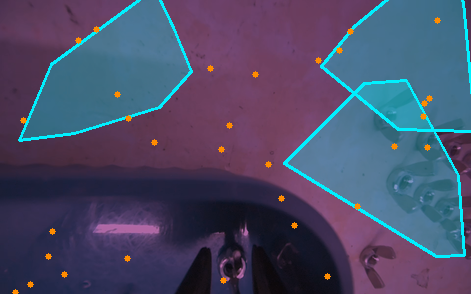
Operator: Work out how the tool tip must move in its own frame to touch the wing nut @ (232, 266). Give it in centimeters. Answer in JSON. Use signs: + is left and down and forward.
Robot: {"left_cm": 0.5, "down_cm": 2.2, "forward_cm": 0.3}
